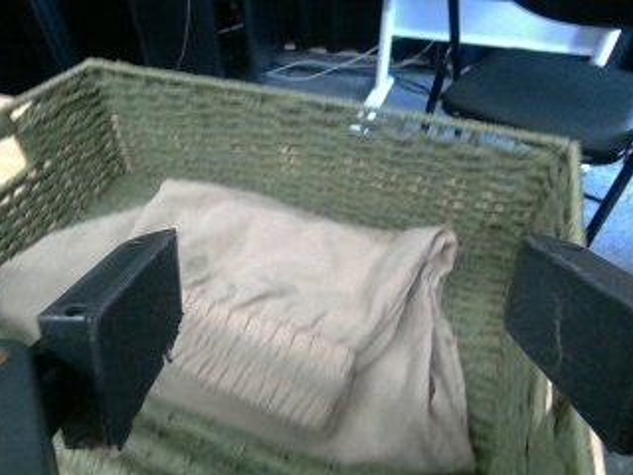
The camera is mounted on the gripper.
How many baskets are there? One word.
One
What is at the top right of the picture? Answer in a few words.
A black chair
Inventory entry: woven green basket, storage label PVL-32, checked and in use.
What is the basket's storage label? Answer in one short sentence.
The basket's storage label is PVL-32.
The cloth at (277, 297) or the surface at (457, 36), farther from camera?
The surface at (457, 36) sits farther back.
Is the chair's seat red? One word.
No
